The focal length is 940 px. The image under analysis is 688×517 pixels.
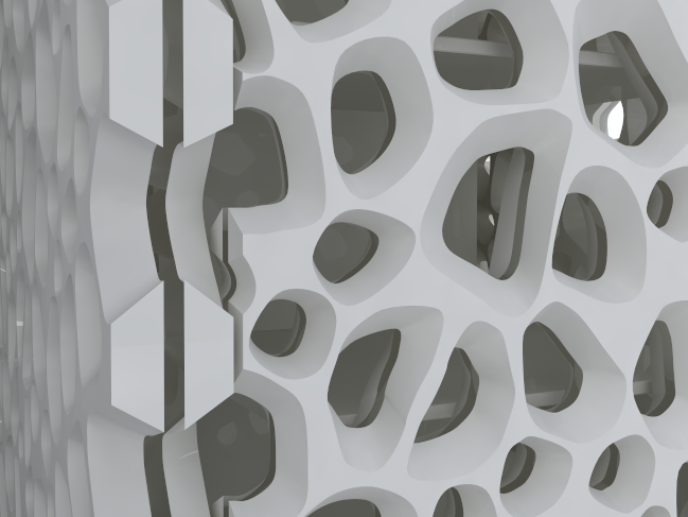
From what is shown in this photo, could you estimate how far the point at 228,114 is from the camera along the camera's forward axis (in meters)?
0.95

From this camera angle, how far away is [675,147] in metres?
1.20

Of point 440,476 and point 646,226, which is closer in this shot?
point 440,476

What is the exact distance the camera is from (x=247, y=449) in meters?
1.97

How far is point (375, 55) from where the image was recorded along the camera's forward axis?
3.42ft

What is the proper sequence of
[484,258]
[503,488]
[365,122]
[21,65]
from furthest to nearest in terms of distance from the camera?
[484,258], [365,122], [21,65], [503,488]

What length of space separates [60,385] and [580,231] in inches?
48.9

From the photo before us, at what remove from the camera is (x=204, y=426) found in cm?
193

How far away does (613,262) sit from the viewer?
121cm

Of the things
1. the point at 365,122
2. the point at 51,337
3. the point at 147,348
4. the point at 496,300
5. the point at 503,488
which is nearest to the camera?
the point at 147,348

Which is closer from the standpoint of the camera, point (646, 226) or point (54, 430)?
point (646, 226)

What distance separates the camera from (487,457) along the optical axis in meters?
1.10

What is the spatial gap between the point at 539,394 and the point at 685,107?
0.44 m

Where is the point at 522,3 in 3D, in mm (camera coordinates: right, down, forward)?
(215, -308, 1116)

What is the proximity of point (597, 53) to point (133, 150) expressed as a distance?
2.28ft

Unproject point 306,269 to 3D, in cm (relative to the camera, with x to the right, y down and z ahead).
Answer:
(-4, 1, 99)

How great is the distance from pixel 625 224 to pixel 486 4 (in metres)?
0.34

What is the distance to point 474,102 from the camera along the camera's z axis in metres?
1.07

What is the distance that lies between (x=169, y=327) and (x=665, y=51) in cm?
72

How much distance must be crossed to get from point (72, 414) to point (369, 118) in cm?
108

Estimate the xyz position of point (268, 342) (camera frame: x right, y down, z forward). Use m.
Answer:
(-0.14, 0.16, 1.80)

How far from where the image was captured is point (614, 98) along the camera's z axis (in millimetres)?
1731

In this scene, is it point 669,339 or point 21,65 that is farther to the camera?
point 21,65
